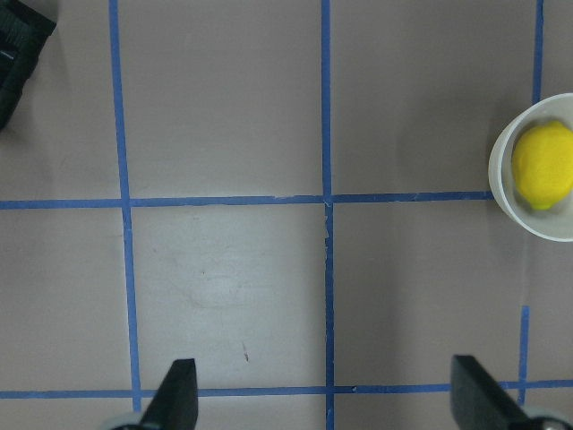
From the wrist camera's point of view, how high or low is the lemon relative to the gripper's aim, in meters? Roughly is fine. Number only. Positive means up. 0.08
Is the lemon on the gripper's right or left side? right
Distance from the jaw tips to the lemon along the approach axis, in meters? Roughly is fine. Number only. 0.29
